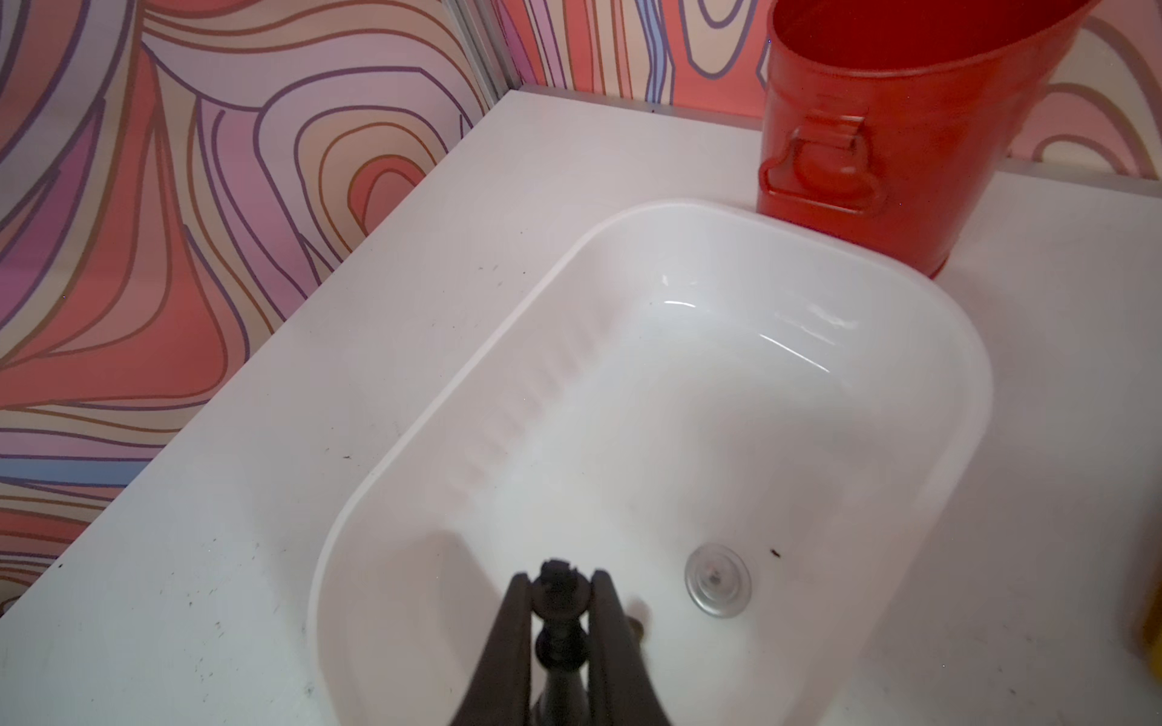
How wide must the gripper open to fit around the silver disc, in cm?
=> 2.7 centimeters
